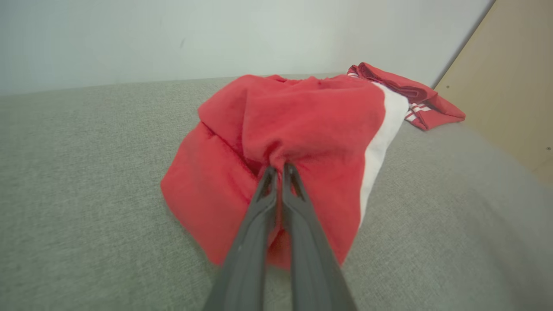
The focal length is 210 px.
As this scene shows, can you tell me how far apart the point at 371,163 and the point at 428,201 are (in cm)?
15.1

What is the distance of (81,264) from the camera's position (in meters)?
0.111

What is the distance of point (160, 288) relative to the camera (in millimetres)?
114

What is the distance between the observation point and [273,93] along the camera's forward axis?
12.8 cm

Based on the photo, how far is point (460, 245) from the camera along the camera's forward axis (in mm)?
206

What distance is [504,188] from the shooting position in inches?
12.59

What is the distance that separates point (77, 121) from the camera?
185 millimetres

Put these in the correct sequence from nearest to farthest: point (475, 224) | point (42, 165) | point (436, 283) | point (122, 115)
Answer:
point (42, 165), point (436, 283), point (122, 115), point (475, 224)

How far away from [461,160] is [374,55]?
52.3cm

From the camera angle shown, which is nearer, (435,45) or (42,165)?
(42,165)

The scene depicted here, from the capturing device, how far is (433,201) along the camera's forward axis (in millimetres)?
239

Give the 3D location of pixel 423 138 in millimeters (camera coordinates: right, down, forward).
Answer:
(248, -46, 351)

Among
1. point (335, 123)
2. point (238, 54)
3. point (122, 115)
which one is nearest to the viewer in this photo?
point (335, 123)

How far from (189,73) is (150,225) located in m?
0.399

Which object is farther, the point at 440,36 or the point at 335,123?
the point at 440,36

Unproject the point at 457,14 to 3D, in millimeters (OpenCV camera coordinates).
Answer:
(700, -585, 767)

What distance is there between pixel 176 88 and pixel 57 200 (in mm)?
190

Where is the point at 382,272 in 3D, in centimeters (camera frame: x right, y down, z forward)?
(8.1, 8.3, 16.0)

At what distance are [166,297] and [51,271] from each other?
2.48 inches

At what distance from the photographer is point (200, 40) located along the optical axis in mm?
411

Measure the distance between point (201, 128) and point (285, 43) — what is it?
1.542ft

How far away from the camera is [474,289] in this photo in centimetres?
17.5

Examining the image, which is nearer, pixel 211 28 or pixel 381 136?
pixel 381 136
